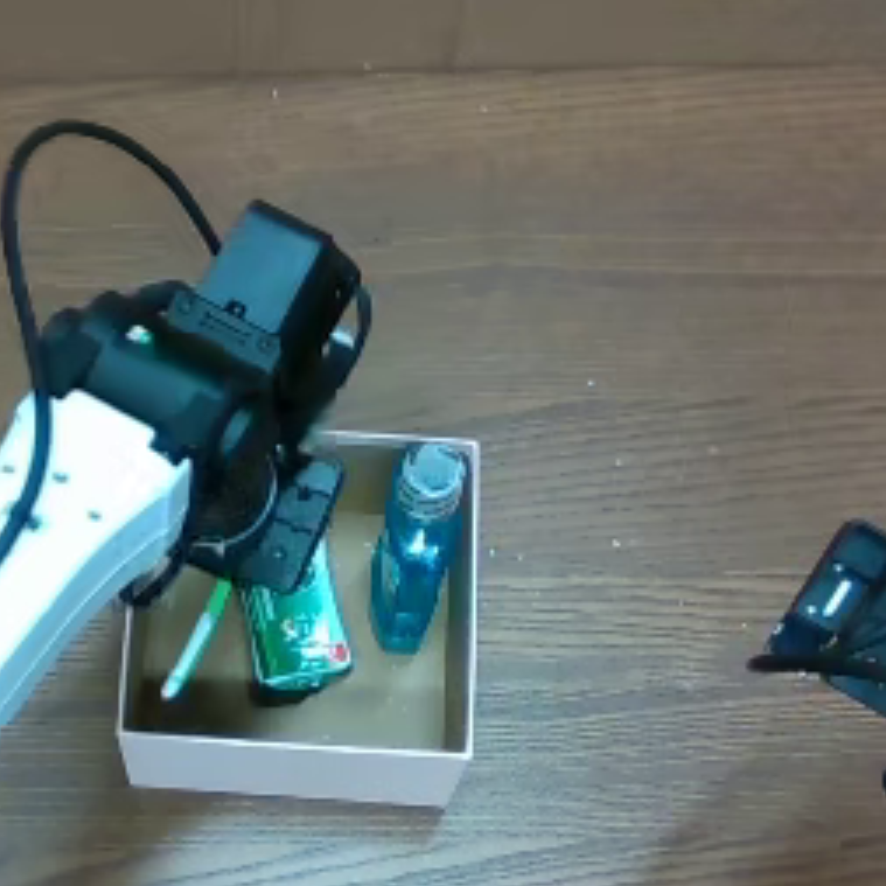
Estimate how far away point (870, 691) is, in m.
0.652
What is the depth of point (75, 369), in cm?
55.5
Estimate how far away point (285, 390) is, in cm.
66.4
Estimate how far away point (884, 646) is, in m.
0.651
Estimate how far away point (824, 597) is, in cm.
67.3
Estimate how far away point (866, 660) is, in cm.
65.2
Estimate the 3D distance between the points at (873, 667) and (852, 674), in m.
0.009
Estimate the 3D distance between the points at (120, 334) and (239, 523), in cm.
14.7
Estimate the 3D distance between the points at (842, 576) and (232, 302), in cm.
28.1
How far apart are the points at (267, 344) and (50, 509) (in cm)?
14.4
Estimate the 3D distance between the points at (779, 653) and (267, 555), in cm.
22.8
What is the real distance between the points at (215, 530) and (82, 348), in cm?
14.7
